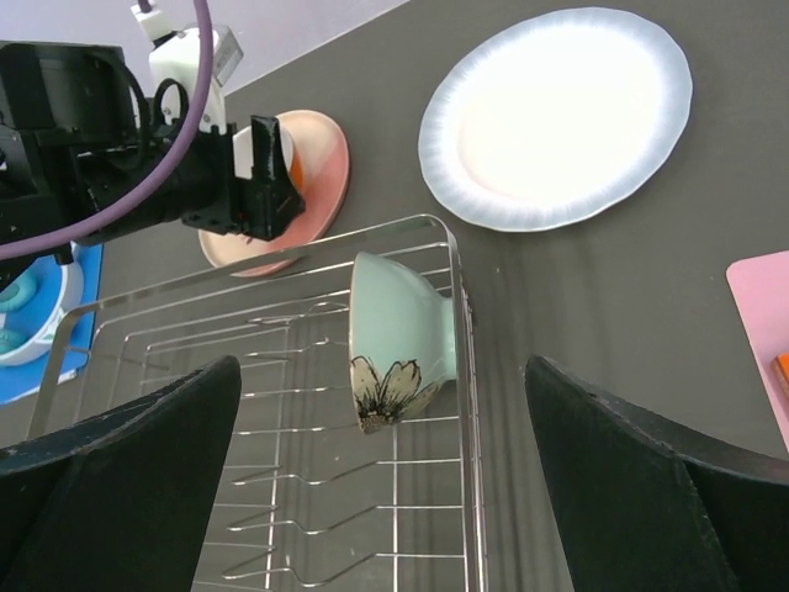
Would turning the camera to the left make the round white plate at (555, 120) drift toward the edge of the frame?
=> yes
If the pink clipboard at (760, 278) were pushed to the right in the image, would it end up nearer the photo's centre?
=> no
